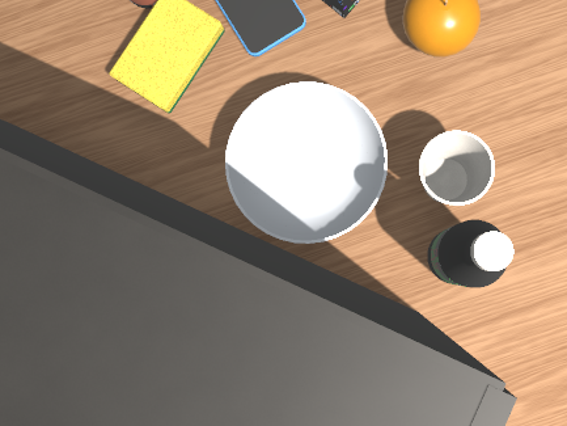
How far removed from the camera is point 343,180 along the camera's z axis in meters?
0.778

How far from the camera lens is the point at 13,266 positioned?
1.029 ft

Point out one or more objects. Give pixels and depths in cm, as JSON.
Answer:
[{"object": "cup", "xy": [456, 168], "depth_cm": 76.6}]

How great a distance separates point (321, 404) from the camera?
0.295 meters

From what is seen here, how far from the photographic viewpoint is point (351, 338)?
29.6 cm

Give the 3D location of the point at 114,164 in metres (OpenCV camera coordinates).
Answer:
(-0.183, -0.053, 0.812)

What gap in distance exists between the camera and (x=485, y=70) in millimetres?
774

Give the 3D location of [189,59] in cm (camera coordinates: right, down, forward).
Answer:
(-10.0, -16.3, 78.6)

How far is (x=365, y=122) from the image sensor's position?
0.744m

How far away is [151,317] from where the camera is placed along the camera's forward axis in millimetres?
306

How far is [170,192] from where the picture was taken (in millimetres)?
803
